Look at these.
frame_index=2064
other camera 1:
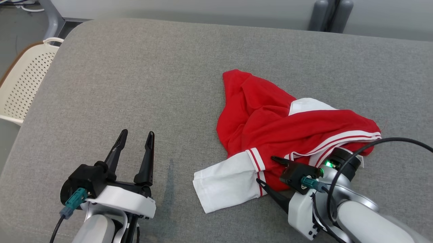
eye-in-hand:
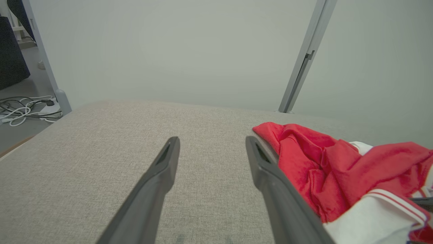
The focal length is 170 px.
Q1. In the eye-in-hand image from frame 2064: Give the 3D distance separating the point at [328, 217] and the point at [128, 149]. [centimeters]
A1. Roughly 27.5 cm.

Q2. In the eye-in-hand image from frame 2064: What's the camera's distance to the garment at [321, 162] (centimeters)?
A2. Roughly 23.4 cm.

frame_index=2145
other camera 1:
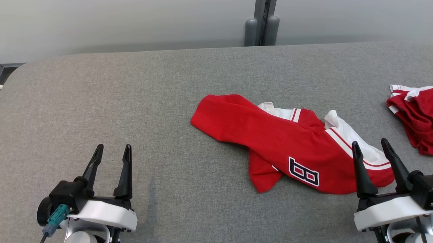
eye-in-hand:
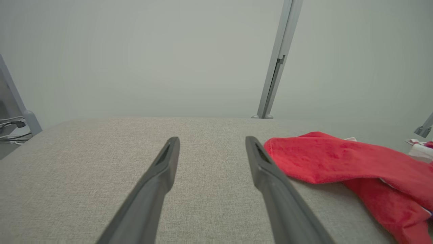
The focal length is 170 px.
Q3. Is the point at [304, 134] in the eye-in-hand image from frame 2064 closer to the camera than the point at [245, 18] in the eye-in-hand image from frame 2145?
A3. Yes.

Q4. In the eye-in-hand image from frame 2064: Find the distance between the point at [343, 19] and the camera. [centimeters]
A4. Roughly 55.5 cm.

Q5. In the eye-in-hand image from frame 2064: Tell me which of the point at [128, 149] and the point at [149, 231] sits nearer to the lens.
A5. The point at [149, 231].

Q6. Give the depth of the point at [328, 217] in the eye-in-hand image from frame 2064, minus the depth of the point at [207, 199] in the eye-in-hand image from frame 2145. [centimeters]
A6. -4.3 cm.

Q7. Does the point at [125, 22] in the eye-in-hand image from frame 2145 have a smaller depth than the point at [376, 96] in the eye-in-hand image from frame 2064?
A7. Yes.

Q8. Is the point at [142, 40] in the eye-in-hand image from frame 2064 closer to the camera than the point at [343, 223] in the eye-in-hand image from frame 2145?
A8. No.

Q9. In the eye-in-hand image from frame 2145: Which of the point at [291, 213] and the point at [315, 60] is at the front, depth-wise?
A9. The point at [291, 213].

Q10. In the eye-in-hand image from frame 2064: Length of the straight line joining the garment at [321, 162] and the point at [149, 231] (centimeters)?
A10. Roughly 24.6 cm.

